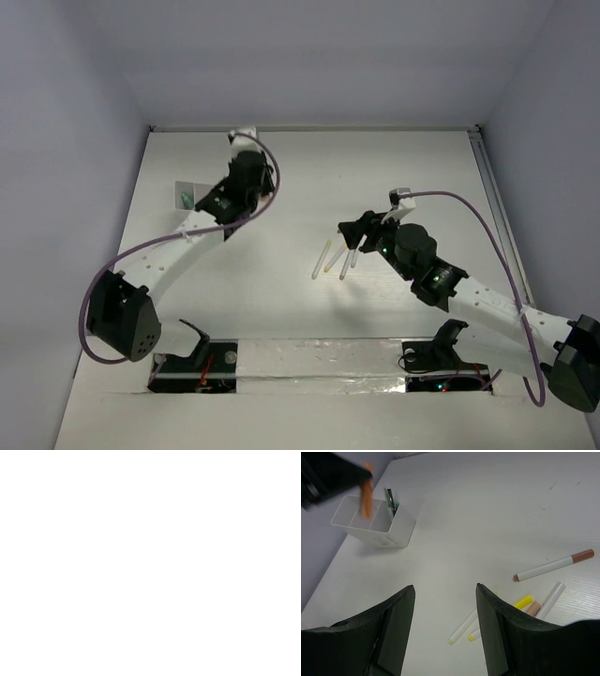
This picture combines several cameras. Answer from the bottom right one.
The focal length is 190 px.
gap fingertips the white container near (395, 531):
34 centimetres
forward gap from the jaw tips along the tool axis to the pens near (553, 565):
11 centimetres
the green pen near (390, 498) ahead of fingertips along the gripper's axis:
33 centimetres
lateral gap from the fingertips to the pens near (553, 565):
right 17 centimetres
